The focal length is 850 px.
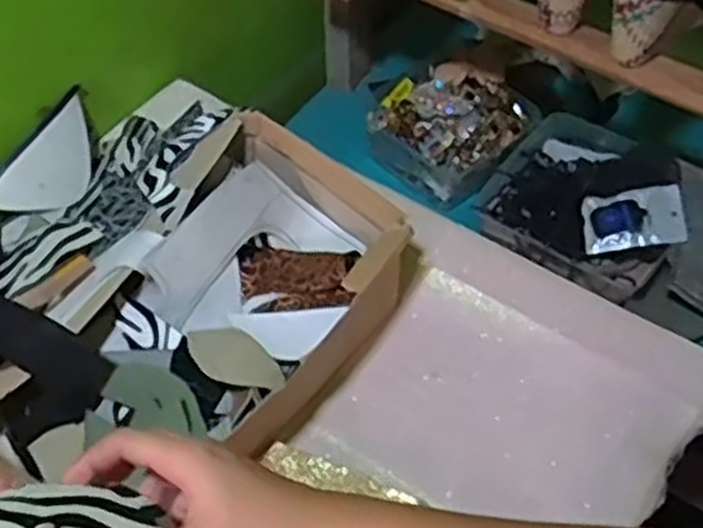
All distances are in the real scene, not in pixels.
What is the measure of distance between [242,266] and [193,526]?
13.89 inches

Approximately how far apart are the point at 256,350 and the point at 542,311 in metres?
0.251

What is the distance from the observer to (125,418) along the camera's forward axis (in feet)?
2.133

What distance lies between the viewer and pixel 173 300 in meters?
0.689

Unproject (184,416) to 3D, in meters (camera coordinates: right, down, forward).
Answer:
(-0.127, 0.116, 0.646)

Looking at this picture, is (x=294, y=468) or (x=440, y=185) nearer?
(x=294, y=468)

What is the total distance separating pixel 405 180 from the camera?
3.276ft

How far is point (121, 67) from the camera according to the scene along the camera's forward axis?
0.854m

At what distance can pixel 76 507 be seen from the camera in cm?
40.5

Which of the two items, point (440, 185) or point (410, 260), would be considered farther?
point (440, 185)

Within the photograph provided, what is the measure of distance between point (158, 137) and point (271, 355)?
0.264m

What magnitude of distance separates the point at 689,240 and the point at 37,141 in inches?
25.08

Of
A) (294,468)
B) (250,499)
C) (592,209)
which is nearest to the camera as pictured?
(250,499)

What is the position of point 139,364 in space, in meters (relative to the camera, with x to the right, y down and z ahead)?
(-0.168, 0.080, 0.676)

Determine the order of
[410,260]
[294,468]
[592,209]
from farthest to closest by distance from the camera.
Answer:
[592,209], [410,260], [294,468]

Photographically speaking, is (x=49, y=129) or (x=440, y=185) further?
(x=440, y=185)

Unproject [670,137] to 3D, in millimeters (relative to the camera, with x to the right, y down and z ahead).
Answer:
(405, -159, 1084)

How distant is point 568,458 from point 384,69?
632 millimetres

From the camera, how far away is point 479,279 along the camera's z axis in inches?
29.68

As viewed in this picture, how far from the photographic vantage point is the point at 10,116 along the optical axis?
74.7 cm

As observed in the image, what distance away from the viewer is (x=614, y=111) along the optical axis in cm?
110.8

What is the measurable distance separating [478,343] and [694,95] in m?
0.292

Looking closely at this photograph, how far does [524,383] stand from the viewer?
2.322 ft
